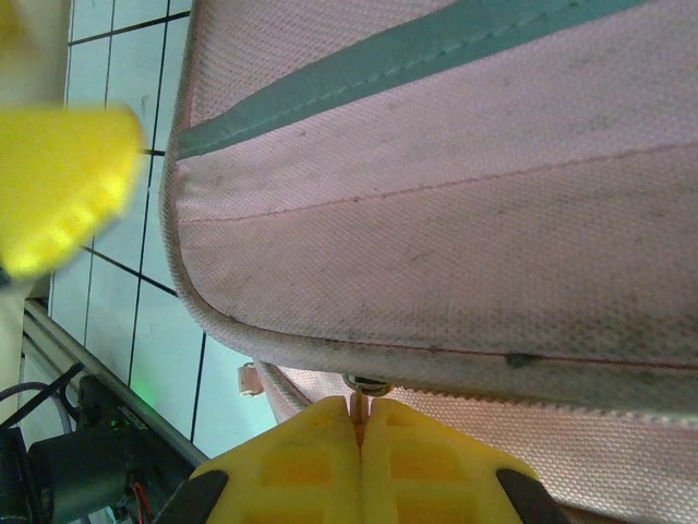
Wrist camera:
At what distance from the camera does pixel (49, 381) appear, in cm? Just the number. 49.1
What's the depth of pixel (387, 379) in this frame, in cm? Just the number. 8.5
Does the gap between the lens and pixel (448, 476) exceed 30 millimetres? yes
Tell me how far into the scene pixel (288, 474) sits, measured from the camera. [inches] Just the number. 2.7
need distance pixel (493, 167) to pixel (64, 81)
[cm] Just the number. 52.2
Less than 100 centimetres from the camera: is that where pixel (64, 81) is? yes
